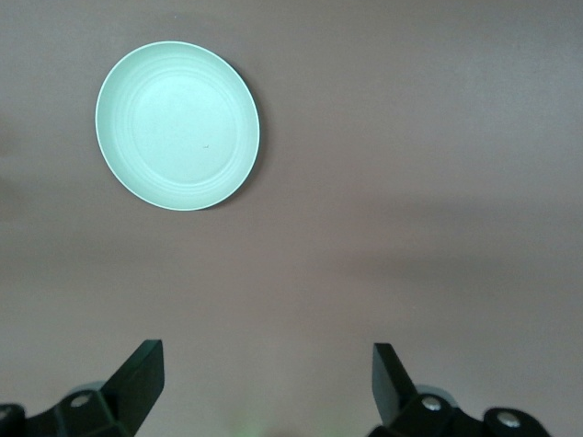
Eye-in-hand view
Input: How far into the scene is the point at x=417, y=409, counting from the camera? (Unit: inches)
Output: 4.0 in
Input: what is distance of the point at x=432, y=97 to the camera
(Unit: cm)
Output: 47.7 cm
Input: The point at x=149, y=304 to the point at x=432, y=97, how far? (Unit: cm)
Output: 53.1 cm
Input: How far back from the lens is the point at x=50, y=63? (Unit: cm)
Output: 49.2 cm
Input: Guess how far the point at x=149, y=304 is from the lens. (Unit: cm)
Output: 57.9 cm
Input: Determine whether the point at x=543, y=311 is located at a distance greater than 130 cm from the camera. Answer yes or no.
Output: no
